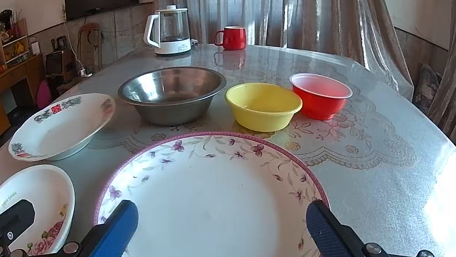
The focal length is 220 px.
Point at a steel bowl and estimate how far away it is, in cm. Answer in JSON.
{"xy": [171, 94], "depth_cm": 37.9}
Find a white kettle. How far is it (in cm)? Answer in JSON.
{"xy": [171, 35], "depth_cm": 68.0}
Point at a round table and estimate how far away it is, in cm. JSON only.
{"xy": [387, 174], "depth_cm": 23.1}
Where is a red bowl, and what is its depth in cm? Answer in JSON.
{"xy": [321, 95], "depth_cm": 30.4}
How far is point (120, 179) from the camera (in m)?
0.20
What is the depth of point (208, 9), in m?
1.68
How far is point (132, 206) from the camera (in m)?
0.10
